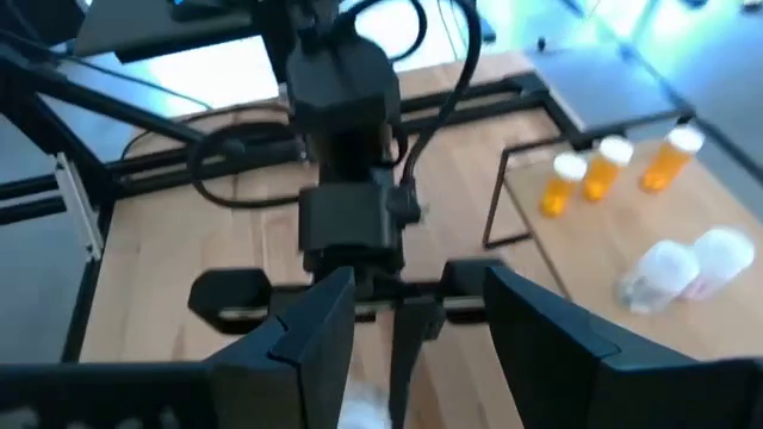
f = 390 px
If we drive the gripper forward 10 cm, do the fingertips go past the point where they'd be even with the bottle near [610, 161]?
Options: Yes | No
No
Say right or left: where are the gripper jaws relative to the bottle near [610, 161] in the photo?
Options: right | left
left
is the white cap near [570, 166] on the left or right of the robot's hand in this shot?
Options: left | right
right
